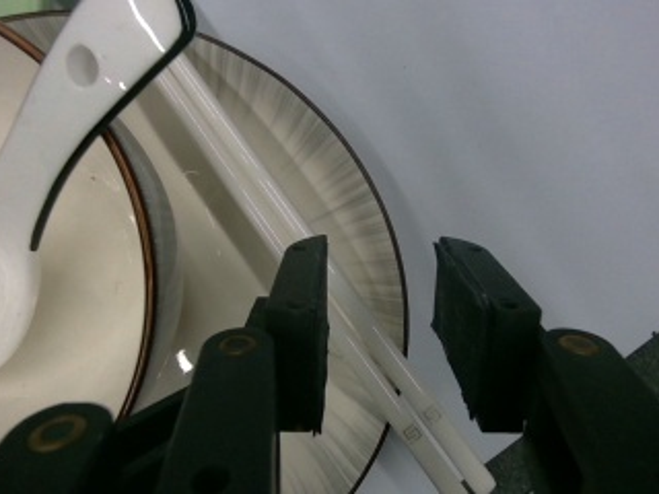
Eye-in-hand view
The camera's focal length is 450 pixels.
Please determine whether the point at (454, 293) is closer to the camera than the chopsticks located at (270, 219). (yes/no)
yes
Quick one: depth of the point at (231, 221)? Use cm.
Maybe 15.2 cm.
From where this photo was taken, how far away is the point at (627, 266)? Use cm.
Somewhere near 17.0 cm.
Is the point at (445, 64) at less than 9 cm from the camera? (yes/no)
no
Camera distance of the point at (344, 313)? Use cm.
I'd estimate 14.1 cm.
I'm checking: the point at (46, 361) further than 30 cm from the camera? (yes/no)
no
